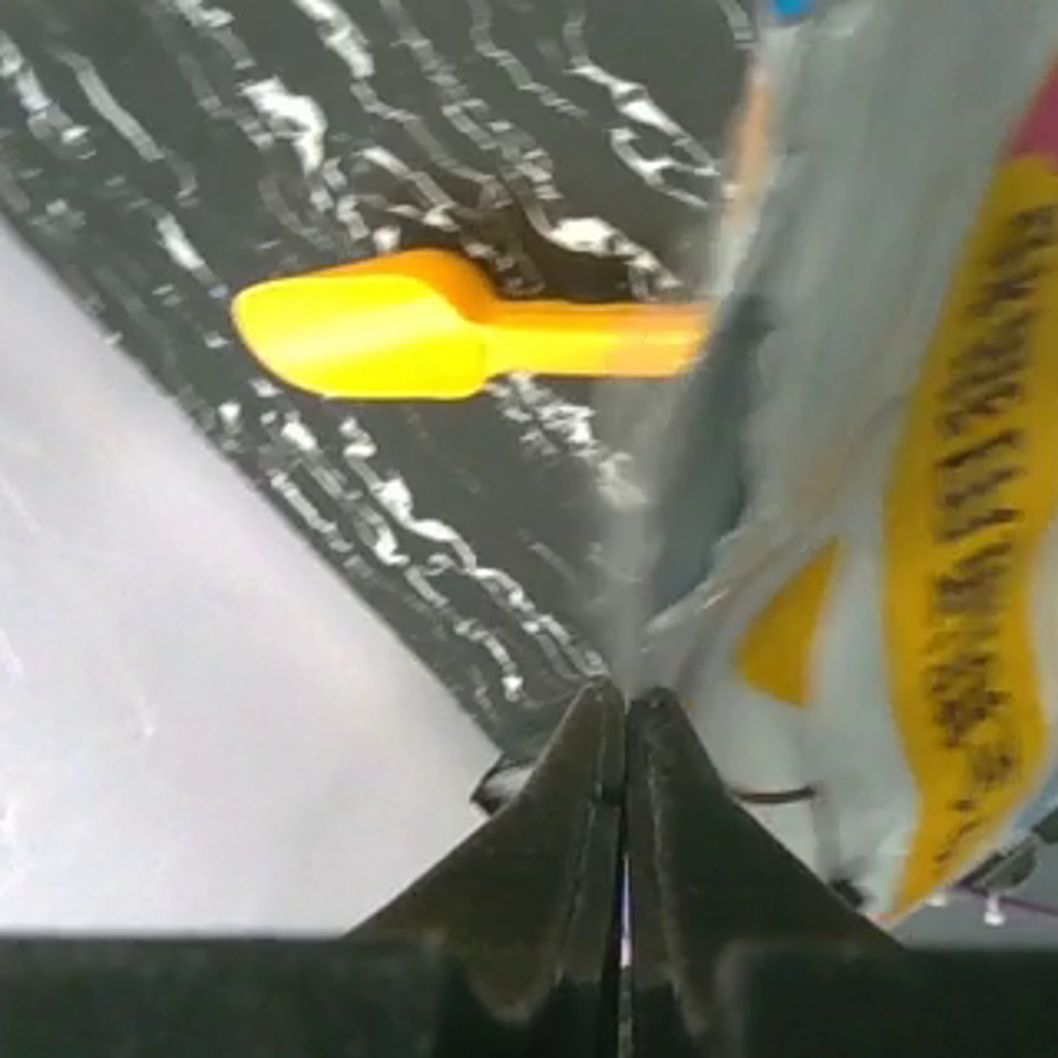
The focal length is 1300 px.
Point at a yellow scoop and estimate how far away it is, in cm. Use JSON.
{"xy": [411, 325], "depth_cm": 50.2}
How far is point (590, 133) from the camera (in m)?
0.463
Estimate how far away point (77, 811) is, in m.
0.676
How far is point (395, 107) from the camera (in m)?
0.502
